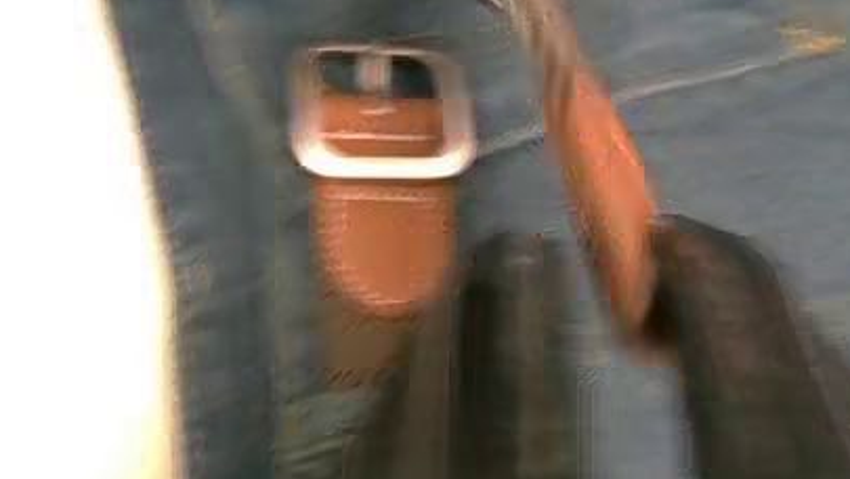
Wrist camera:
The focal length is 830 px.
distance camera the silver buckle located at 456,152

20.8 cm

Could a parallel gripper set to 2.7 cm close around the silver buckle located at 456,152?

no

